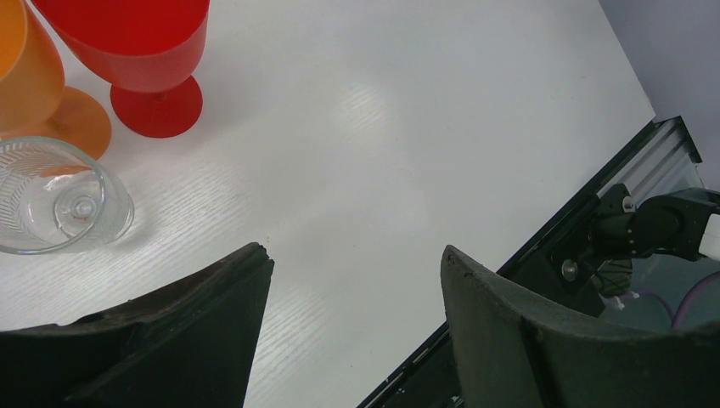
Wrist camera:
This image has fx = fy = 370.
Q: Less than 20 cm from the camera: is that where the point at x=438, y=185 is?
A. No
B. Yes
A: A.
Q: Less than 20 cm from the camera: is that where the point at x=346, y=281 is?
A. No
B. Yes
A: A.
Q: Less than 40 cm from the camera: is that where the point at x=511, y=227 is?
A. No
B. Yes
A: A.
